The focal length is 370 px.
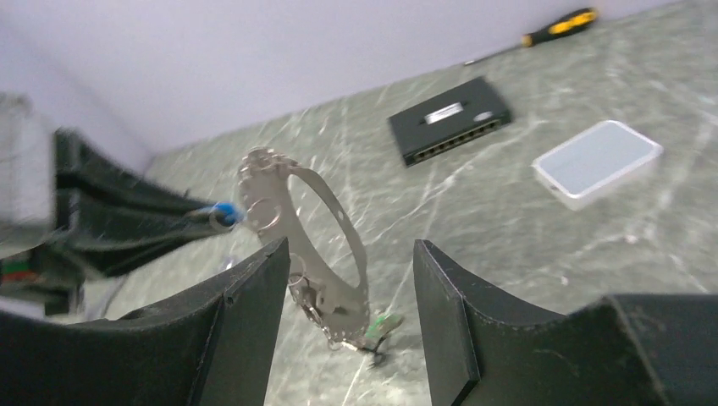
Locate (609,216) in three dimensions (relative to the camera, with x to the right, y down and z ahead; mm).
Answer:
(243, 15, 364)

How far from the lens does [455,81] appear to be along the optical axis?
23.94 inches

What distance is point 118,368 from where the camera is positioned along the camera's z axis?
0.050 meters

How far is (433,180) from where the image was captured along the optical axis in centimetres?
48.9

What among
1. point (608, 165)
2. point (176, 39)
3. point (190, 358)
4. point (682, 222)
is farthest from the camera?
point (176, 39)

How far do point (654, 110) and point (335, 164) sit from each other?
1.386ft

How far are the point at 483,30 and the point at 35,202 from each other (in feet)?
2.059

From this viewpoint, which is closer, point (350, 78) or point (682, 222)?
point (682, 222)

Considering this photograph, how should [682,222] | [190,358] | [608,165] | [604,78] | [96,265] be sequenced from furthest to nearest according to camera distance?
[604,78]
[608,165]
[682,222]
[96,265]
[190,358]

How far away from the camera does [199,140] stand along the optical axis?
2.844 ft

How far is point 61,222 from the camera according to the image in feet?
0.468

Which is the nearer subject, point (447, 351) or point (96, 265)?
point (447, 351)

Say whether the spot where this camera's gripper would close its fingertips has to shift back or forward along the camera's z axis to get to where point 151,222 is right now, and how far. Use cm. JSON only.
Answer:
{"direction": "forward", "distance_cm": 4.4}

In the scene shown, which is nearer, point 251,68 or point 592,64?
point 592,64

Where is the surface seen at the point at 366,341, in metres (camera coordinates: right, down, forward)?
(0.001, 0.141, 0.368)

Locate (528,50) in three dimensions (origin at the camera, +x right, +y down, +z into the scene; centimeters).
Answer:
(26.0, -24.1, 58.2)

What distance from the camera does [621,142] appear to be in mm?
388

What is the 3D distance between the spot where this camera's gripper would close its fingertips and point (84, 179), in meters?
0.120

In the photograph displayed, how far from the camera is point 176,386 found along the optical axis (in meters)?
0.061

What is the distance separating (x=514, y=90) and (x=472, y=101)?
7.2 centimetres

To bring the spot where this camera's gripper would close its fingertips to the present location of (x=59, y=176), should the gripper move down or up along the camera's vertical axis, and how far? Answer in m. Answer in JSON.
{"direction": "up", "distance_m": 0.029}

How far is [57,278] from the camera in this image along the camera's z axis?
15.7 cm

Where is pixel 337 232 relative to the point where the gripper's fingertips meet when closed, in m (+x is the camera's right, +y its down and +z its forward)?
(-0.033, 0.023, 0.351)

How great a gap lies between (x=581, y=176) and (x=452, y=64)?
1.125ft

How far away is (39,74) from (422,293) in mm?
952

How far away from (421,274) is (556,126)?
42.4 cm

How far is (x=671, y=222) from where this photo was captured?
33.7 centimetres
